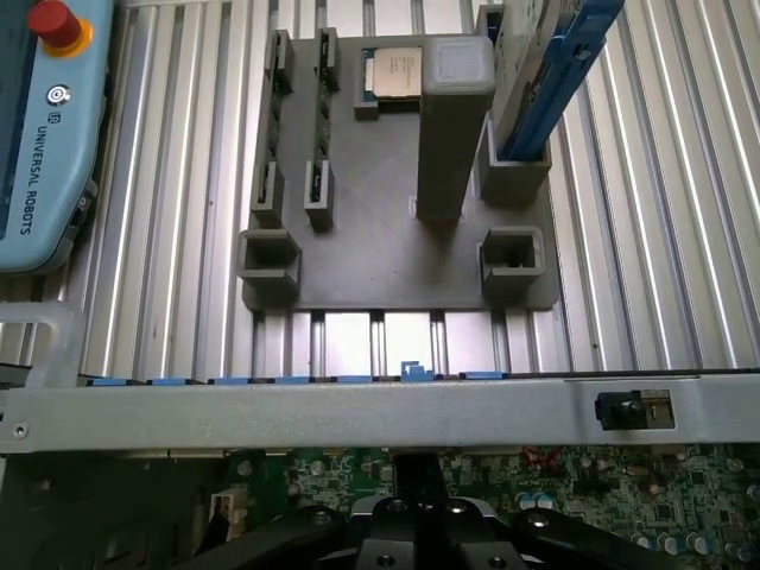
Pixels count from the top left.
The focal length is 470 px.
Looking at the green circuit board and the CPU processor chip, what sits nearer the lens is the green circuit board.
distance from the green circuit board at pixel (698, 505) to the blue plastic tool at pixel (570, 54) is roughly 9 inches
